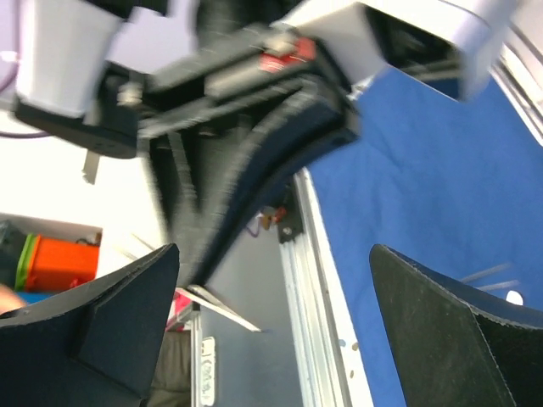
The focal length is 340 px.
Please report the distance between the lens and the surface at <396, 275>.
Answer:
~118 mm
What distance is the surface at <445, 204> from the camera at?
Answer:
~382 mm
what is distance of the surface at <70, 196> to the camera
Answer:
~2163 mm
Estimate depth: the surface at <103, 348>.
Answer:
~84 mm
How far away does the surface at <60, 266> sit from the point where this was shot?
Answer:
~2059 mm
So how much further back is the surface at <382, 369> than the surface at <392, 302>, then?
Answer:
~288 mm
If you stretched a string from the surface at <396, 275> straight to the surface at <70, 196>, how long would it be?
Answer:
~2480 mm
